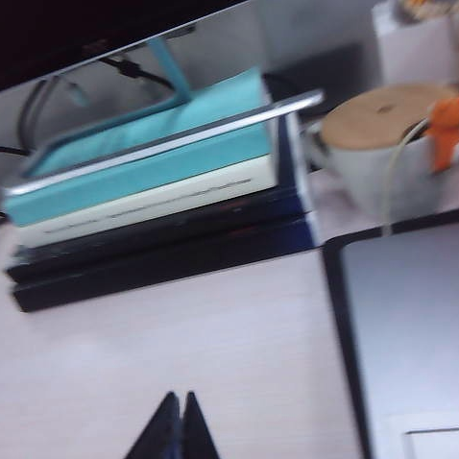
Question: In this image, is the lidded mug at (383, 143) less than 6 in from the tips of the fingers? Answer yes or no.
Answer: no

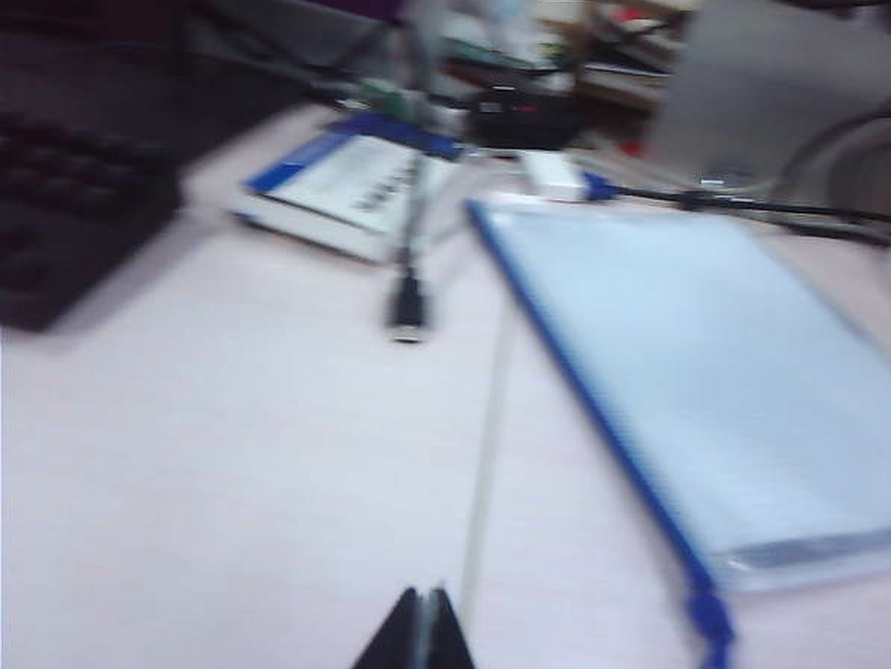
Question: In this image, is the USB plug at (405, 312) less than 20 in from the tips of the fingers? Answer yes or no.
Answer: yes

